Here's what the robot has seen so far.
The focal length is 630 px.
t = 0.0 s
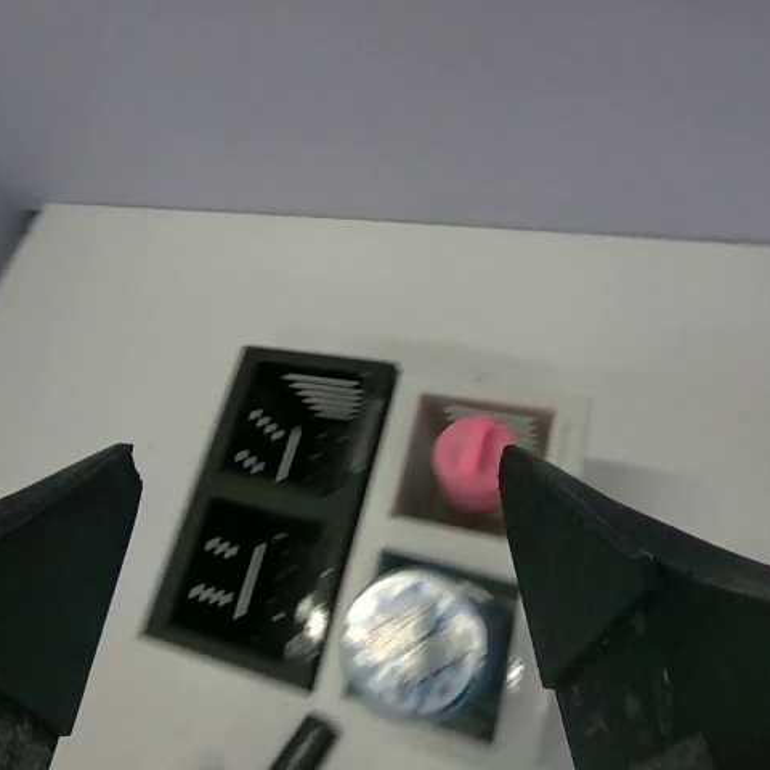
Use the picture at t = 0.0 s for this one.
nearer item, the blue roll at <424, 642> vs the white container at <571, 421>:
The blue roll.
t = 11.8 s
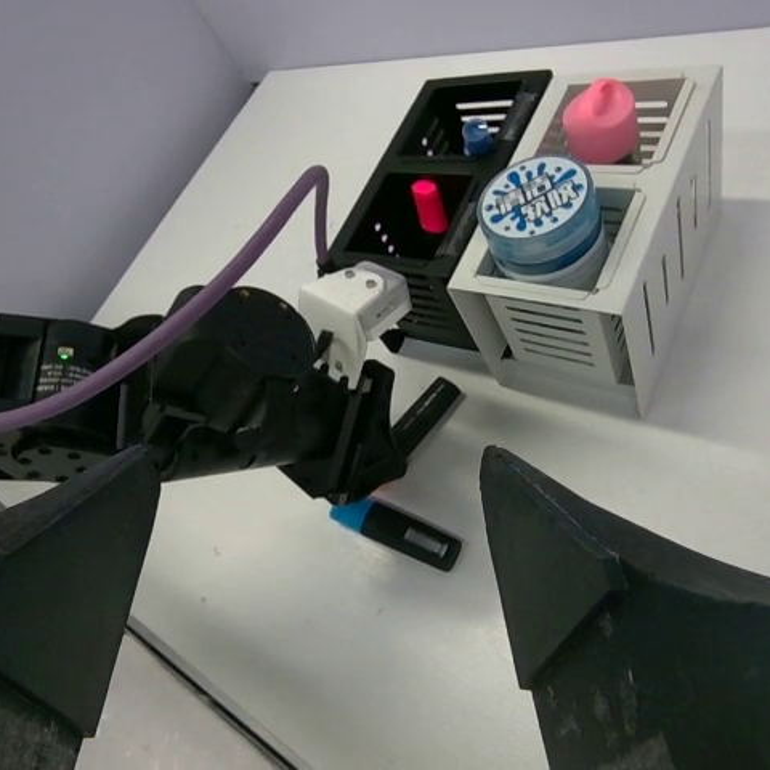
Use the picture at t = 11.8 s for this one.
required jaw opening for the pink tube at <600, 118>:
44 millimetres.
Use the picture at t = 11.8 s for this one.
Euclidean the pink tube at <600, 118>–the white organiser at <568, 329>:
127 millimetres.
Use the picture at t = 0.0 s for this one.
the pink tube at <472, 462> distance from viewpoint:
310 millimetres.
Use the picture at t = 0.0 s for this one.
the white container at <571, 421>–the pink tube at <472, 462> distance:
63 millimetres.
